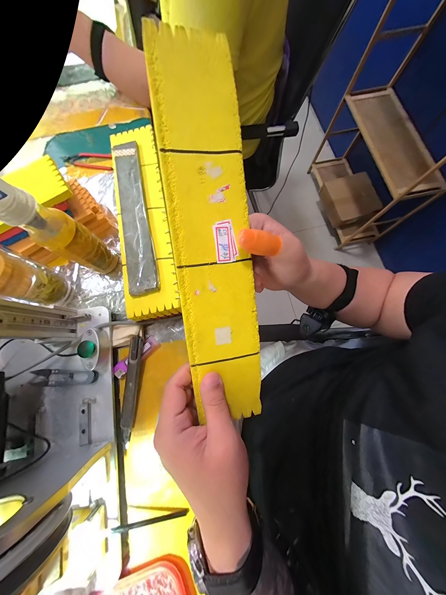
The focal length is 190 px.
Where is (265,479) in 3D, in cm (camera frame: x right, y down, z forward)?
(6.0, 25.6, 26.9)

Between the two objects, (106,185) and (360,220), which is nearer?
(106,185)

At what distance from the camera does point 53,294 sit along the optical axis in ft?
1.024

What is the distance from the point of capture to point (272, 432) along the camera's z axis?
11.90 inches

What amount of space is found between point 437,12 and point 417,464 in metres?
1.456

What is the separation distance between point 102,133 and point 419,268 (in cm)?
166.6

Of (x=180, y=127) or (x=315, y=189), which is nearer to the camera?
(x=180, y=127)

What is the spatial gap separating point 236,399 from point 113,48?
70.1cm

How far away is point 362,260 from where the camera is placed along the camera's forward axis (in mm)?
1203

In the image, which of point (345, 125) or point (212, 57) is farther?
point (345, 125)

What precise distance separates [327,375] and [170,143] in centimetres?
37.0

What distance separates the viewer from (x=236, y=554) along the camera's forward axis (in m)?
0.155

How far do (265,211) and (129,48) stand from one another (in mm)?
1063

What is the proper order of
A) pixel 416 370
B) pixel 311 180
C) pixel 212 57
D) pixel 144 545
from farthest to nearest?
pixel 311 180
pixel 144 545
pixel 416 370
pixel 212 57

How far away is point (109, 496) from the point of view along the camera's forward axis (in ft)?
0.846

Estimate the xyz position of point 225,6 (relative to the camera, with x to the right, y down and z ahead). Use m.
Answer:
(0.005, -0.495, 0.326)

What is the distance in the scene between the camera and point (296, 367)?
1.193 ft

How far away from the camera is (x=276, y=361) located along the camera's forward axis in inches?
17.67

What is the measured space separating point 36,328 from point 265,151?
88.3cm

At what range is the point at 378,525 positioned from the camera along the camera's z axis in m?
0.160

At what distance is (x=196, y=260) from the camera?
0.175 meters

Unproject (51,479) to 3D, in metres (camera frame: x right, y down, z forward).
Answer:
(-0.185, 0.197, 0.207)

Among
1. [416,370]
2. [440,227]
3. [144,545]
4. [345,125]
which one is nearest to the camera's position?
[416,370]
